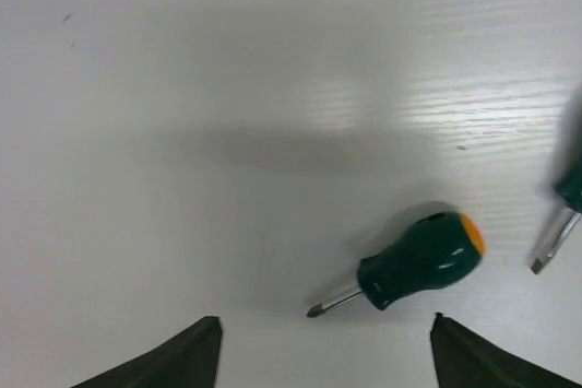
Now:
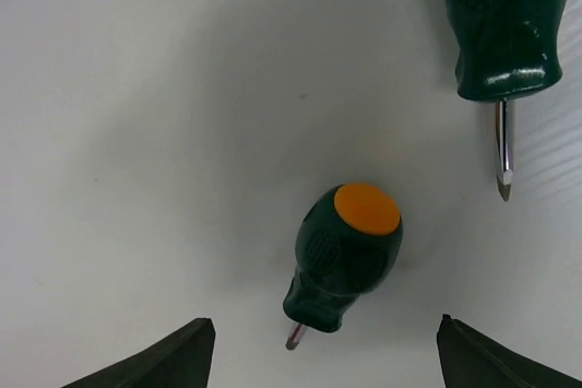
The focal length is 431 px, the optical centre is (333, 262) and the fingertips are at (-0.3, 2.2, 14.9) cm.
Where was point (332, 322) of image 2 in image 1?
[388, 301]
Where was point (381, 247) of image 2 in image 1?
[474, 260]
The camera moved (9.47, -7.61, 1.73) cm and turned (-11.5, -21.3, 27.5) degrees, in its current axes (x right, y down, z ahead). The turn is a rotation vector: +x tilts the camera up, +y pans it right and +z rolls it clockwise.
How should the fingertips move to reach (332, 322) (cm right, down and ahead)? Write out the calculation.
Match in image 1: (388, 301)
Lens distortion: small
Without the rotation = (388, 301) rotated by (11.5, 21.3, -27.5) degrees = (555, 140)
Shift in x = 555 - 332 = 223 px
Pixels from centre = 555 - 333 = 222 px
Depth = (focal length * move right - pixels from centre * move ahead) / shift = (431 * 9.47 - 222 * 1.73) / 223 = (4081.57 - 384.06) / 223 = 3697.51 / 223 = 16.6 cm
Right of the camera = (x - centre x) * depth / focal length = (332 - 333) * 16.6 / 431 = 0.0 cm
Down from the camera = (y - centre y) * depth / focal length = (322 - 262) * 16.6 / 431 = 2.3 cm
From the fingertips = (right, down, depth) - fingertips = (0.0, 2.3, 16.6) - (-0.3, 2.2, 14.9) = (0.3, 0.1, 1.7) cm
If I closed now, would that point be between the fingertips? maybe
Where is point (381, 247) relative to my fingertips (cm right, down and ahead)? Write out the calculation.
Match in image 1: (474, 260)
Lens distortion: small
Without the rotation = (474, 260) rotated by (11.5, 21.3, -27.5) degrees = (644, 36)
Shift in x = 644 - 381 = 263 px
Pixels from centre = 644 - 333 = 311 px
Depth = (focal length * move right - pixels from centre * move ahead) / shift = (431 * 9.47 - 311 * 1.73) / 263 = (4081.57 - 538.03) / 263 = 3543.54 / 263 = 13.5 cm
Right of the camera = (x - centre x) * depth / focal length = (381 - 333) * 13.5 / 431 = 1.5 cm
Down from the camera = (y - centre y) * depth / focal length = (247 - 262) * 13.5 / 431 = -0.5 cm
From the fingertips = (right, down, depth) - fingertips = (1.5, -0.5, 13.5) - (-0.3, 2.2, 14.9) = (1.8, -2.7, -1.4) cm
If I closed now, would that point be between the fingertips? no
